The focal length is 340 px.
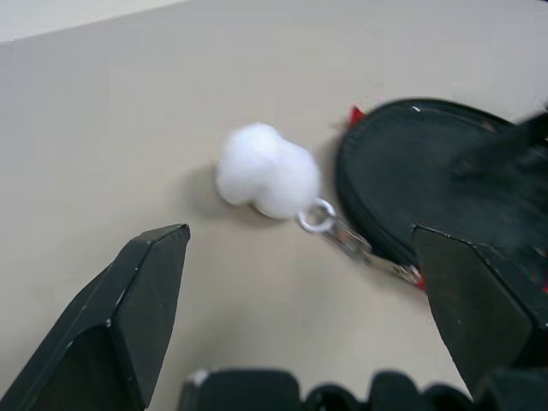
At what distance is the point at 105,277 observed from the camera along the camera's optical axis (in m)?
0.07

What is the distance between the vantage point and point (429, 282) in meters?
0.10

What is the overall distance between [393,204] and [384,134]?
2.79 inches

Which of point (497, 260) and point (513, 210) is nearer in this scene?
point (497, 260)

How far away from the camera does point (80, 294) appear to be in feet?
0.21

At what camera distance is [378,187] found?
20.9 cm

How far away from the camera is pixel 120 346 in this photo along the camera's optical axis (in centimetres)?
6.0

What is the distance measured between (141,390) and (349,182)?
16.7 cm

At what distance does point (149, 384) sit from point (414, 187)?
191mm

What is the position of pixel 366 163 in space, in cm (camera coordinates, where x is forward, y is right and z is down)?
(22.3, 6.0, -2.8)

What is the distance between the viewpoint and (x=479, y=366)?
7.1 cm

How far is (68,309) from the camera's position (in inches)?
2.44

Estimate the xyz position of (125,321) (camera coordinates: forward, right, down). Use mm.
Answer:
(62, -27, 21)

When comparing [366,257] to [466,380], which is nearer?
[466,380]

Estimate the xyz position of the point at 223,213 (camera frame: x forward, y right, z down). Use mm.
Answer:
(205, -31, 5)

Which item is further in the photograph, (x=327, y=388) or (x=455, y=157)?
(x=455, y=157)

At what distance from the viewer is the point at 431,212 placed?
0.20 m

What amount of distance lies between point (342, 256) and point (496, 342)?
133 mm

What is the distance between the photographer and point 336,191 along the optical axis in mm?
223

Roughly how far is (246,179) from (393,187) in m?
0.10

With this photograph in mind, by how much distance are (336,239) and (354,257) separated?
0.01 m
